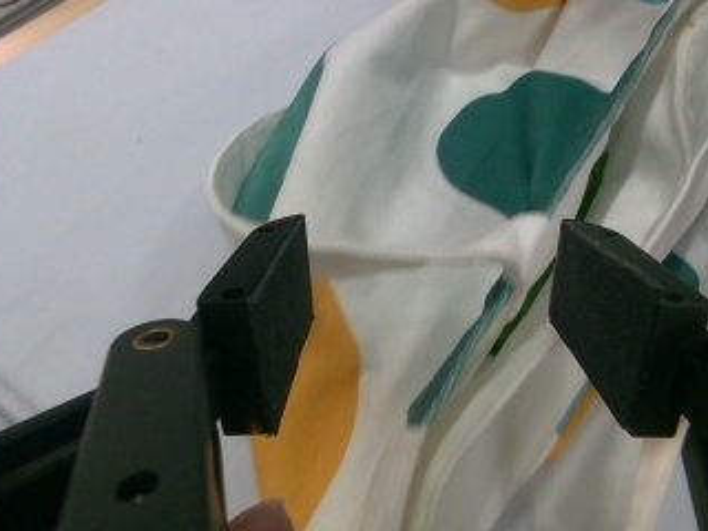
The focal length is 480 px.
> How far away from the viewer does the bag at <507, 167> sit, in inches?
Estimated at 8.9 in.
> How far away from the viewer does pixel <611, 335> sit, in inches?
Estimated at 3.3 in.
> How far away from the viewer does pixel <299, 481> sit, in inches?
Estimated at 6.3 in.
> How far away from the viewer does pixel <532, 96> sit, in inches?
Estimated at 9.4 in.
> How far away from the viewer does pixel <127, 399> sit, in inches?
Estimated at 2.6 in.
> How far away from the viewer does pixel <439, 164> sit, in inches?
Estimated at 9.2 in.
